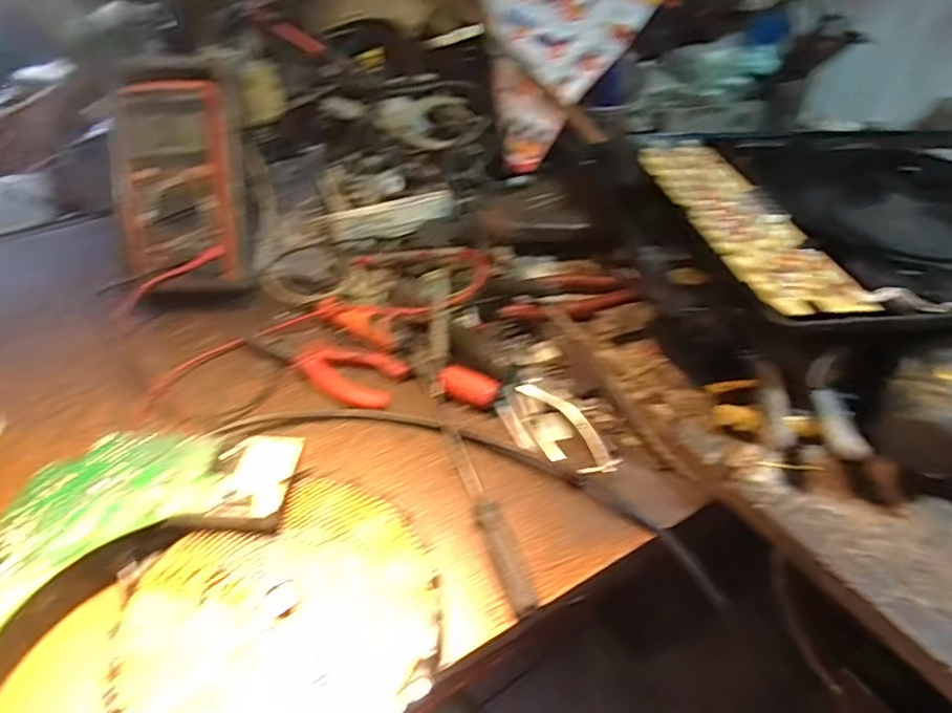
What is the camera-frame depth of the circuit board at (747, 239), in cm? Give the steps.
Opposite edges: (654, 145), (840, 314)
Real size parallel to the image plane ~ 19.9 cm
Size in the image = sqrt((840 - 654)**2 + (314 - 145)**2) = 251 px
Focal length ~ 600 px
Depth = focal length * real size / size in the image = 600 * 19.9 / 251 = 47.6 cm
